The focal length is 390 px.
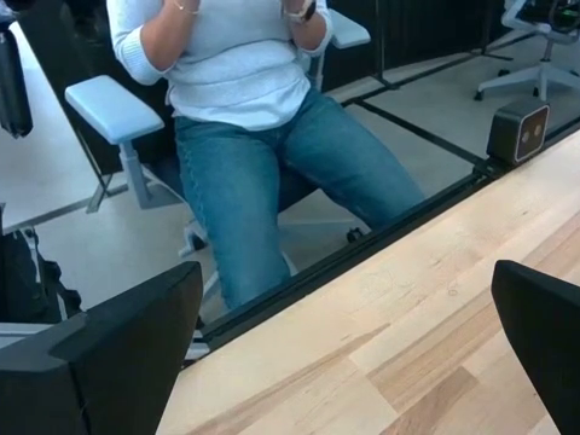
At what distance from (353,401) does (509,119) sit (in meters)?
0.264

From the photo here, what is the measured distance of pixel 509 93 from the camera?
2.105 metres

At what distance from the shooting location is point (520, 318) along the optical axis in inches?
3.56

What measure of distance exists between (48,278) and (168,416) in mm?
187

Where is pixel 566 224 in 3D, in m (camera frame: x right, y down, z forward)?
(0.214, 0.005, 0.285)

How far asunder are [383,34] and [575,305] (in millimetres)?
2523

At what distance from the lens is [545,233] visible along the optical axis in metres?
0.281

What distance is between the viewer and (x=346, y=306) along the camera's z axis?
0.260 metres

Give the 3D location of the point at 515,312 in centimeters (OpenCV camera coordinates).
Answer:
(5.6, 2.3, 9.2)

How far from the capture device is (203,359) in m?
0.247

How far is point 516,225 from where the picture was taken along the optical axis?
0.958 ft

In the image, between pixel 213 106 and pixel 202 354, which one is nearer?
pixel 202 354

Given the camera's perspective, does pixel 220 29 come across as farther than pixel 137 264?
No

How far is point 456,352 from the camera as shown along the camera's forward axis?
0.729 ft

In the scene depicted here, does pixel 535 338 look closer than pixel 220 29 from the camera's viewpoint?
Yes

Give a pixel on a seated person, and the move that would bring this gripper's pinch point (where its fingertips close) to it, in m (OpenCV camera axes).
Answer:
(248, 109), offset (-0.089, -0.203, 0.566)

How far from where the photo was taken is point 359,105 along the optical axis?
88.00 inches

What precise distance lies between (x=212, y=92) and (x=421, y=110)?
170.4 cm
